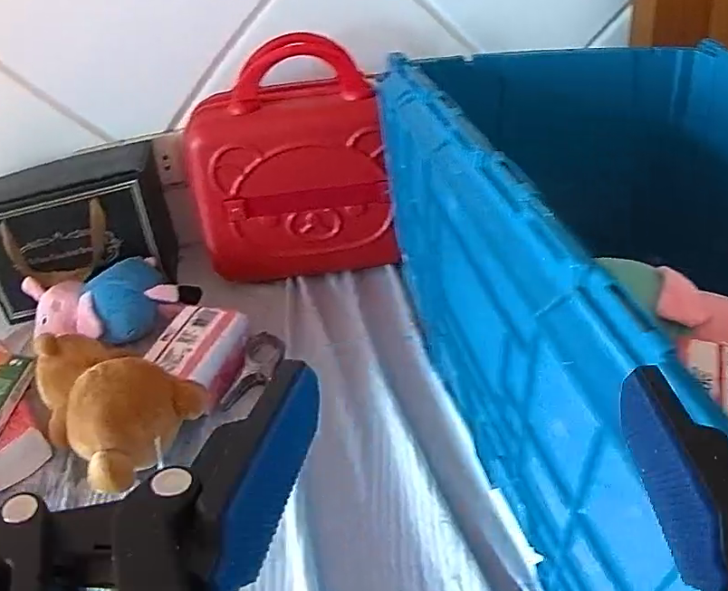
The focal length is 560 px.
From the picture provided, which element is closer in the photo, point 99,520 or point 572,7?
point 99,520

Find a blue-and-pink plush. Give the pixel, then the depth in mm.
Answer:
(105,295), 594 mm

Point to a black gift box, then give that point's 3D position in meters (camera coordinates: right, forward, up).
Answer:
(60, 232), at (-0.384, 0.625, 0.065)

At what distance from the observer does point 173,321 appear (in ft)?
2.046

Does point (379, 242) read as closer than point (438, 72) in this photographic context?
No

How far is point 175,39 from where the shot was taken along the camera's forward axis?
637mm

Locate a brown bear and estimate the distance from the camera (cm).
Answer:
[123,404], 44.7 cm

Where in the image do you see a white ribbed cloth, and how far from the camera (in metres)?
(359, 567), 0.409 metres

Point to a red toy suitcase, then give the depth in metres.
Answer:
(295,177), 0.614 metres

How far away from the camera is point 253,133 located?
582 mm

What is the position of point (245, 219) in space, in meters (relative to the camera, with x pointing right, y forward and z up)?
(-0.139, 0.638, 0.085)

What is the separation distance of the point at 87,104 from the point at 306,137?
0.336 m

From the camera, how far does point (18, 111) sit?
2.103ft

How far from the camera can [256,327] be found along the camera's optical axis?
64.4 cm

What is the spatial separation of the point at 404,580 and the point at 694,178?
0.534m

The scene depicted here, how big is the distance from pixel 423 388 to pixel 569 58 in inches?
14.52

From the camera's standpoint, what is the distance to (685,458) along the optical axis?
3.25 inches

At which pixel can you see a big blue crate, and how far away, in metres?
(522, 340), 0.275 metres

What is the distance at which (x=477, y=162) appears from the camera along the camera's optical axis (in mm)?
303

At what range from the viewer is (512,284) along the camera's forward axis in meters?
0.269

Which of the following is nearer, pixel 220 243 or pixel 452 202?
pixel 452 202

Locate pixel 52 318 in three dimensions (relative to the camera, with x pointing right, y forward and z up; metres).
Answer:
(-0.375, 0.594, -0.038)

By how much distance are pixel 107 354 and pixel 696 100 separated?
69.8 cm
